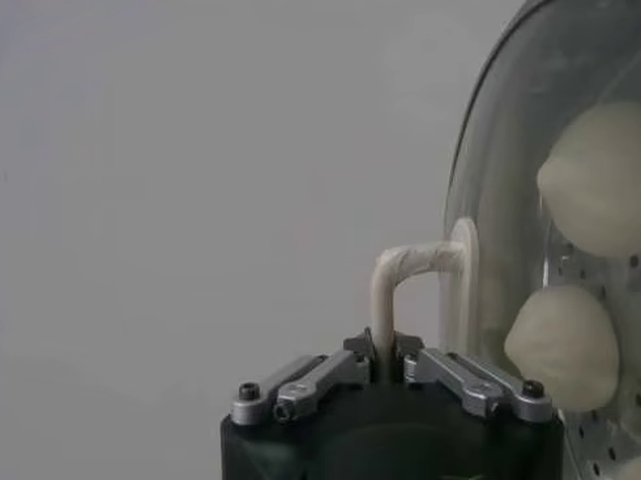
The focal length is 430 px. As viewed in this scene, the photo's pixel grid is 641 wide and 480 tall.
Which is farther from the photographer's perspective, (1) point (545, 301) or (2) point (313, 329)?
(2) point (313, 329)

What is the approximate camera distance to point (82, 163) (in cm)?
53.5

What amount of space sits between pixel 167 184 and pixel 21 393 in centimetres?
29.7

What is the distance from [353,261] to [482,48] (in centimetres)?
32.1

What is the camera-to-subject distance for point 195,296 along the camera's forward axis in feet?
1.709

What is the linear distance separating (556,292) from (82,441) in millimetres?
542

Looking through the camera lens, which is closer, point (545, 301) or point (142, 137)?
point (545, 301)

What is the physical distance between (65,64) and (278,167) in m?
0.282

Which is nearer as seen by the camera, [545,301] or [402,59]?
[545,301]

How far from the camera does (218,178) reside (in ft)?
1.749

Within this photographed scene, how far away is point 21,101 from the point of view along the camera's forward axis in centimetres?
54.2

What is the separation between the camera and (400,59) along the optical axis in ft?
1.770

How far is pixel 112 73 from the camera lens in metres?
0.537

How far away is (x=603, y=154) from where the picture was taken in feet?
0.624

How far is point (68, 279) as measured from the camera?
20.95 inches

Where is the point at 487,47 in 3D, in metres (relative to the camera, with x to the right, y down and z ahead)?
(0.216, -0.248, 0.537)

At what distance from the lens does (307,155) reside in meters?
0.534

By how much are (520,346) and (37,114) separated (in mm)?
585

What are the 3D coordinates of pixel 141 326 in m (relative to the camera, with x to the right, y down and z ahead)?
(-0.210, 0.102, 0.523)

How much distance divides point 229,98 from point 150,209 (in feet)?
0.540

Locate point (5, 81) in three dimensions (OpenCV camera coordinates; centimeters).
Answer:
(-37.5, -19.0, 54.4)
